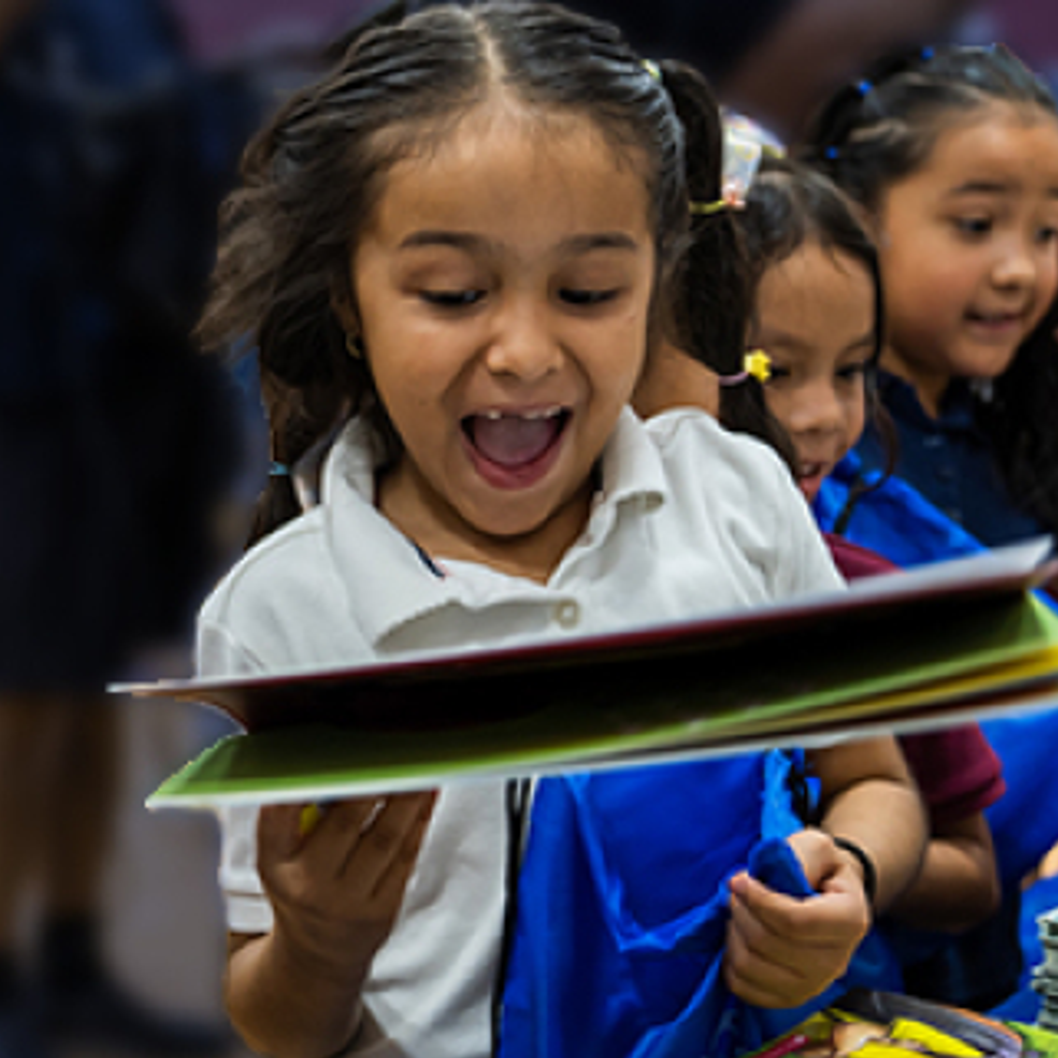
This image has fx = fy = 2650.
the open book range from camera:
80.6 centimeters
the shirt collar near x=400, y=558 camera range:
97.8 centimeters
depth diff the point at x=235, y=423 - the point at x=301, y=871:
22.4 centimeters
